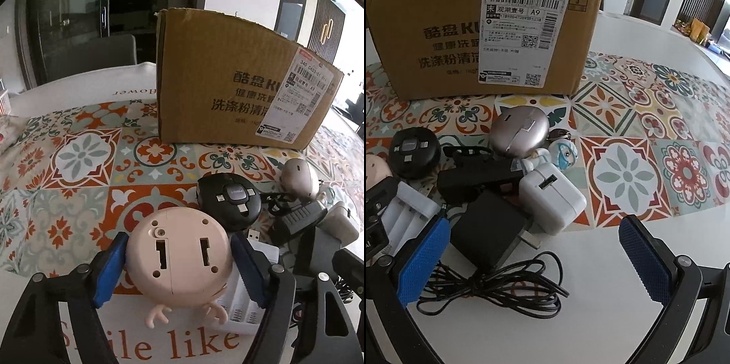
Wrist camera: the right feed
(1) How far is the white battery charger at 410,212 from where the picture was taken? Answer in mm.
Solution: 156 mm
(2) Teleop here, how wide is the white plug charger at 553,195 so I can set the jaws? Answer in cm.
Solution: 4.6 cm
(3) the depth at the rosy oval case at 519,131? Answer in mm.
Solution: 181 mm
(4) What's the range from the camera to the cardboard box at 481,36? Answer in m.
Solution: 0.168 m
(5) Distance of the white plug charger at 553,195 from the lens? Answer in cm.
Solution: 13.5 cm
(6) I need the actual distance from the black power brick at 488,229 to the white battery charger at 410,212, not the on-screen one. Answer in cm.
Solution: 8.0 cm
